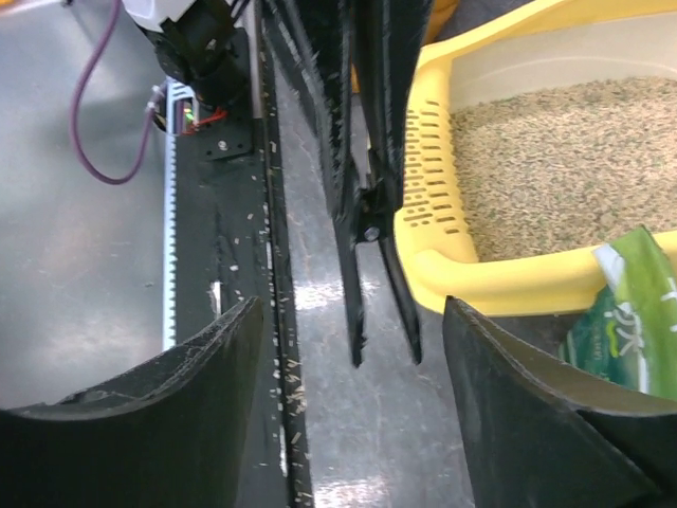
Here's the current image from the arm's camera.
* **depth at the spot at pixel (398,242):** 38.6 cm
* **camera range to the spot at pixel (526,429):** 7.8 cm
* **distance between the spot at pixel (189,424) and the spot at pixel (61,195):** 62.6 cm
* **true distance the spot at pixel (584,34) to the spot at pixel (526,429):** 48.4 cm
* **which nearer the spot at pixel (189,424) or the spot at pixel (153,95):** The spot at pixel (189,424)
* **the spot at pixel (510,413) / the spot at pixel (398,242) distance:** 30.3 cm
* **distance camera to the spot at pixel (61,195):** 60.6 cm
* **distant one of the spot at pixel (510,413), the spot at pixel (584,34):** The spot at pixel (584,34)
